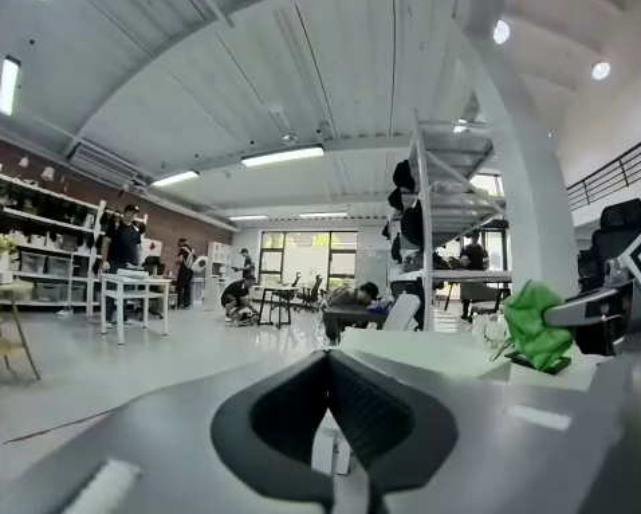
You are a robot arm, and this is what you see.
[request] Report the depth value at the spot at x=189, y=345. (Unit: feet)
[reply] roughly 7.3 feet
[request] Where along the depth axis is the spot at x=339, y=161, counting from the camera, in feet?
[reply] roughly 10.4 feet
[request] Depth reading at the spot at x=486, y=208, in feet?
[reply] roughly 3.5 feet
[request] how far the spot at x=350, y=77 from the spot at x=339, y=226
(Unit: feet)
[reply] roughly 11.5 feet
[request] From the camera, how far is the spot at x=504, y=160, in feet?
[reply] roughly 2.5 feet
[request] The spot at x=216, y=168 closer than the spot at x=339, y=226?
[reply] yep
